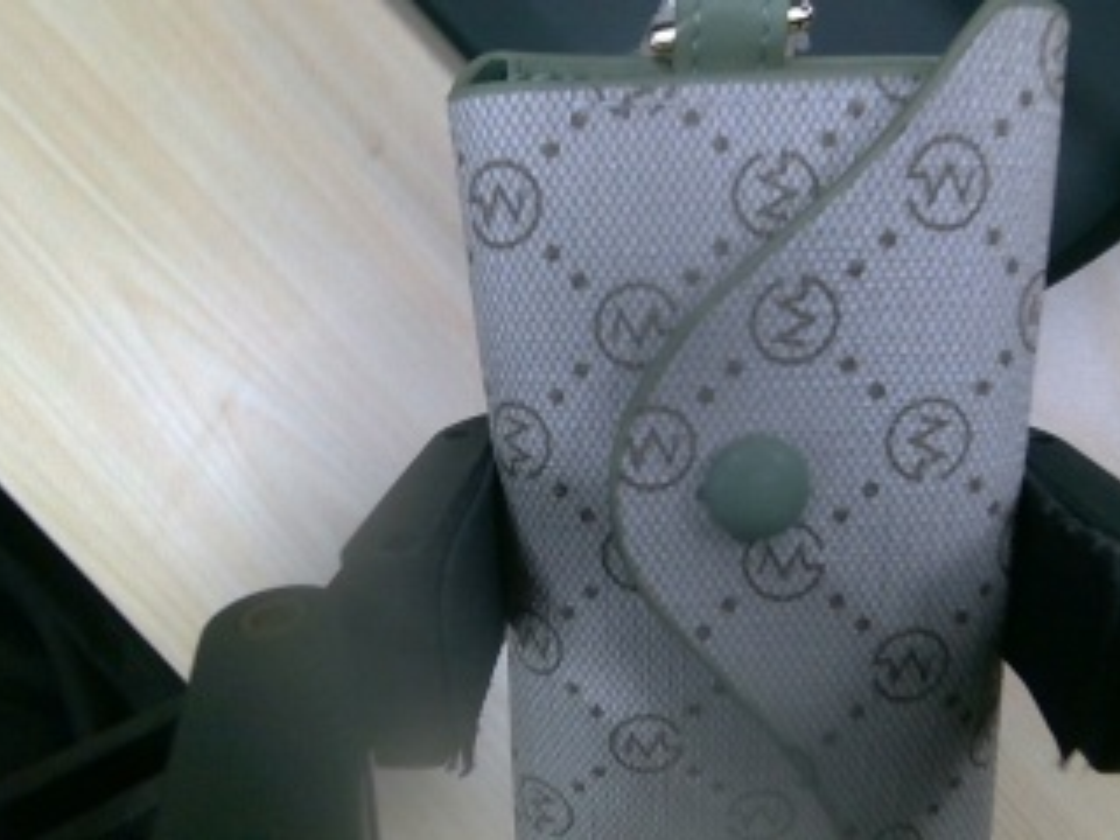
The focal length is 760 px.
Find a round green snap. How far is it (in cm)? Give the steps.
Position in the image: (757, 481)
Edge pixels: (713, 514), (803, 460)
Span in the image = sqrt((803 - 713)^2 + (514 - 460)^2) = 105 px
Physical span ≈ 1.0 cm
Depth = focal length * physical span / span in the image = 760 * 1.0 / 105 = 7.2 cm
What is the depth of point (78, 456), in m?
0.216
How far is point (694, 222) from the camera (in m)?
0.069
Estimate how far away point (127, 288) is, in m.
0.207
